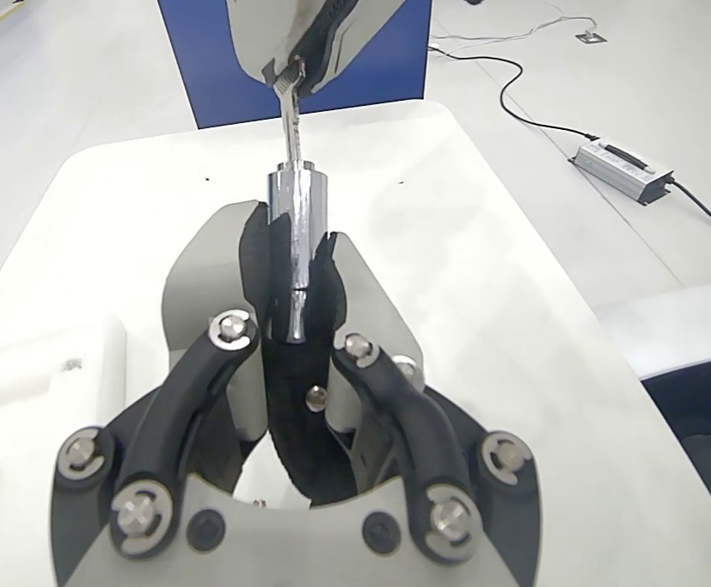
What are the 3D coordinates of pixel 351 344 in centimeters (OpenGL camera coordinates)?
(-0.1, -1.1, -8.9)

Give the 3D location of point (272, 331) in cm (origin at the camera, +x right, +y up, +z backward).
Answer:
(-2.3, -1.1, -11.4)

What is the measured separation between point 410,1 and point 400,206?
33.9cm

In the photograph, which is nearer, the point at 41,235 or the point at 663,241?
the point at 41,235

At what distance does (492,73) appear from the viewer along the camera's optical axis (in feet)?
6.369

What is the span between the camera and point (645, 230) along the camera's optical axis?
127.8 centimetres

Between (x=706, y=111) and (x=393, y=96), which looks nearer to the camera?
(x=393, y=96)

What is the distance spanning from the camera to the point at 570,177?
1.433 metres

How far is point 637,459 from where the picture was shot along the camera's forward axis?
0.305m

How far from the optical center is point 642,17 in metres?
2.297

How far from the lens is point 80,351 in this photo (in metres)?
0.325

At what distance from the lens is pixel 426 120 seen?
1.924 ft

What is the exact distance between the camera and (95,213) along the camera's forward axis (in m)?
0.485

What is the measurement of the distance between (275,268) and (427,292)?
295mm

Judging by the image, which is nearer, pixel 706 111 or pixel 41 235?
pixel 41 235

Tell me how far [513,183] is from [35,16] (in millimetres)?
4354

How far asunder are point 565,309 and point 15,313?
1.755 feet

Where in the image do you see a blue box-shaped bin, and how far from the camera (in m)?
[200,21], 0.540 m
